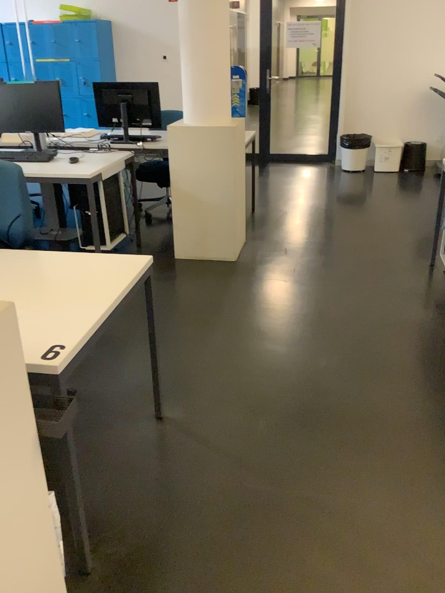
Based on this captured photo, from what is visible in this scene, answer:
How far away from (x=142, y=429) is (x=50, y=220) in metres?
2.73

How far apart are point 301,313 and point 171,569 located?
1821mm

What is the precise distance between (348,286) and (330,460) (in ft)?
5.43

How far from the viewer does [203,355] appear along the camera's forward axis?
289cm

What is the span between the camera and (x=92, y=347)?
114 inches

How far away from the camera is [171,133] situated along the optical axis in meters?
3.84

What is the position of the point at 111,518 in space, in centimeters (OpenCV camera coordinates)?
(-37, 74, 190)

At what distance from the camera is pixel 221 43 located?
3.69 m

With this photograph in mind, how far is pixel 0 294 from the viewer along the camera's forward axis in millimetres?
1820

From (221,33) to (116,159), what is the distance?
112cm

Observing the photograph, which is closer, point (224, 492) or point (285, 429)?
point (224, 492)

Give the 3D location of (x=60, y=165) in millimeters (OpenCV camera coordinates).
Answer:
(-1088, -884, 3765)

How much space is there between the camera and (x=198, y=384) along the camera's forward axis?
8.66ft

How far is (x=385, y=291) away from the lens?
11.5 feet

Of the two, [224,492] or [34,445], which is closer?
[34,445]

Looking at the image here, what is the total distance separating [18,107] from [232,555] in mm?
3510

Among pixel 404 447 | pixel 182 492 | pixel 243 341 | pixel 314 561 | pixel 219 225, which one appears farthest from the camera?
pixel 219 225

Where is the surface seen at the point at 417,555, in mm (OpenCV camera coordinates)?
(592, 787, 1749)

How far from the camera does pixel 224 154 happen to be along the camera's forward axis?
12.4 feet

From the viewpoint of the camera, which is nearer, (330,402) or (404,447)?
(404,447)

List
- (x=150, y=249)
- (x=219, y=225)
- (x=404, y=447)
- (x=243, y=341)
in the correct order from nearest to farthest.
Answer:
(x=404, y=447), (x=243, y=341), (x=219, y=225), (x=150, y=249)

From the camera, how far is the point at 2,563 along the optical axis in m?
1.26

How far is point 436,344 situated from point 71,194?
2.96 meters
